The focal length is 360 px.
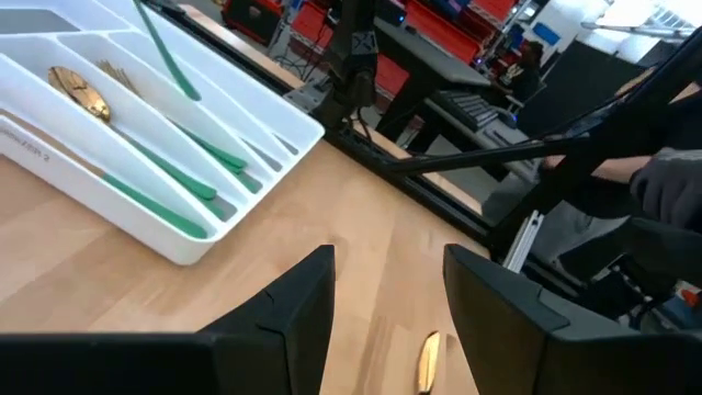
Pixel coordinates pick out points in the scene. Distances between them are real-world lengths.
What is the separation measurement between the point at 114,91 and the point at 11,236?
0.166m

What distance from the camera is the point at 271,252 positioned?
353 mm

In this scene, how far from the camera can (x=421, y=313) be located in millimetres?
410

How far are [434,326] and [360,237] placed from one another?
5.40 inches

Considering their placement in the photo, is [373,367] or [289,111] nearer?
[373,367]

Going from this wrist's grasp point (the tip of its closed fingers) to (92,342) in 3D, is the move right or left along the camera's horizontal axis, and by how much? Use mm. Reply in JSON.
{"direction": "left", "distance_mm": 36}

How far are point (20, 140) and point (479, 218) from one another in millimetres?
623

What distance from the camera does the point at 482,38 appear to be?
7.260ft

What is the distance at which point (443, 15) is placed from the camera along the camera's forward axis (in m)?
2.216

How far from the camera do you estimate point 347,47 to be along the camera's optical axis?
1.696 feet

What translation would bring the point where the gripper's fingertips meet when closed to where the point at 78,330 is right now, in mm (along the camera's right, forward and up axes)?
(-182, 109, -62)

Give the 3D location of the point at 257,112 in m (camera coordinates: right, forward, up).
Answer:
(-0.136, 0.499, 0.125)

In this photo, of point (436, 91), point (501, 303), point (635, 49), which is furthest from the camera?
point (635, 49)

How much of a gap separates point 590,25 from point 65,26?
14.642ft

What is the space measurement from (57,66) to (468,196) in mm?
663

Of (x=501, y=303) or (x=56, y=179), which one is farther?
(x=56, y=179)

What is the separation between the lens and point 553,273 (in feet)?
2.174

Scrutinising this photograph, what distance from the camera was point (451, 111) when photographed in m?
0.918

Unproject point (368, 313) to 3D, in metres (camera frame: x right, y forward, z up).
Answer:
(0.015, 0.364, -0.115)

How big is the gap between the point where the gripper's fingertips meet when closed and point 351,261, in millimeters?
304

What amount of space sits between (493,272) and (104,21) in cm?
55.6

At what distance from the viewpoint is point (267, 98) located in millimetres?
494

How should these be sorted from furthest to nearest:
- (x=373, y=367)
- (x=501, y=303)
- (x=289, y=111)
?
1. (x=289, y=111)
2. (x=373, y=367)
3. (x=501, y=303)

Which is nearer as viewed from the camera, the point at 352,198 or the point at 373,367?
the point at 373,367

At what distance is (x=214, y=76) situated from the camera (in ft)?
1.598

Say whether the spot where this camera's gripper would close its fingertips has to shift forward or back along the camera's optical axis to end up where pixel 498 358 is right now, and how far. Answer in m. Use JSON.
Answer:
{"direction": "back", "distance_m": 0.037}

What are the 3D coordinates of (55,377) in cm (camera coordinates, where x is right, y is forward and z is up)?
(-3.1, 3.6, -1.8)
